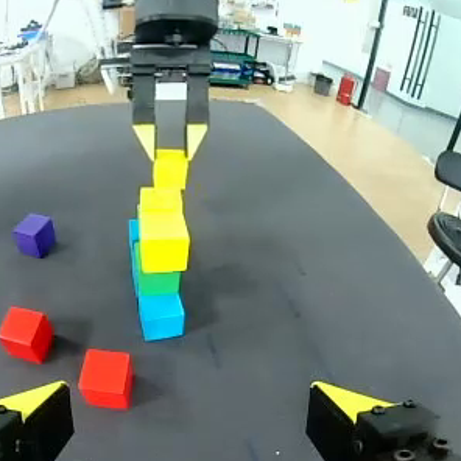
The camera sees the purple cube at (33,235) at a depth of 0.282 meters.
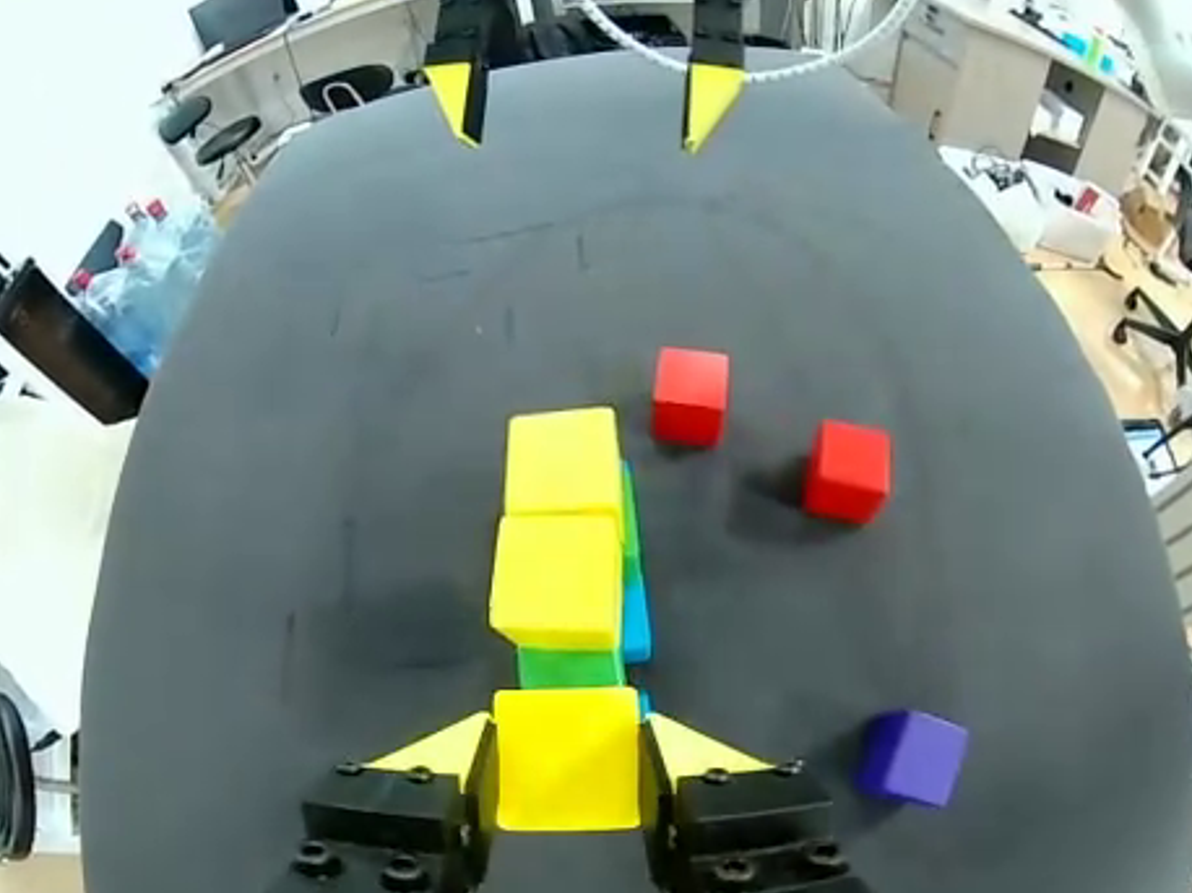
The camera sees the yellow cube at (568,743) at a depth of 0.106 meters.
